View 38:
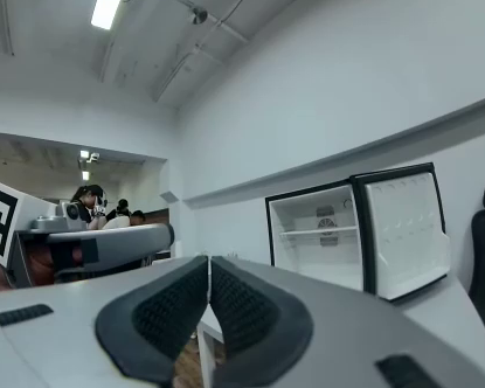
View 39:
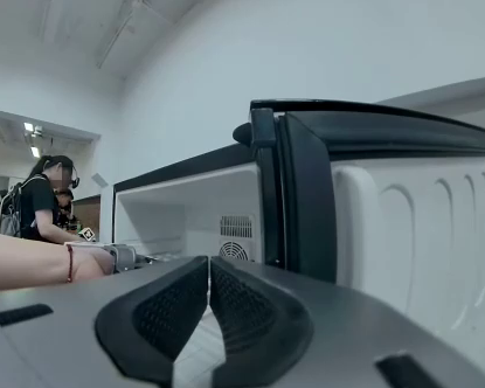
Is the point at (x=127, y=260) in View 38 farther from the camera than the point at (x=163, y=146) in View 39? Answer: No.
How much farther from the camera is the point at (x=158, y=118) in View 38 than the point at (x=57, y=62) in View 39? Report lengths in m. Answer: 1.28
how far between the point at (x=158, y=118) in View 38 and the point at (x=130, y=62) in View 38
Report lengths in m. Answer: 0.92
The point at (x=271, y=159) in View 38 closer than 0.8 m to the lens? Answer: No.
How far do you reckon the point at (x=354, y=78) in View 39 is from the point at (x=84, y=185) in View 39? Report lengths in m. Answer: 3.92
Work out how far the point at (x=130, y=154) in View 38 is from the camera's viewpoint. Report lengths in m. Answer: 2.01
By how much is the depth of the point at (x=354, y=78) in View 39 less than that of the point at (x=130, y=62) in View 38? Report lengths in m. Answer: 1.14
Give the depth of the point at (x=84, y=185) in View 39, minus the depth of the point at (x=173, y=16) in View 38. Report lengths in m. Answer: 1.29
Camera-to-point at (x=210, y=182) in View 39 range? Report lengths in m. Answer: 0.21
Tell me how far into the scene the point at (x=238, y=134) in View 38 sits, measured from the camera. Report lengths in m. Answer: 1.69
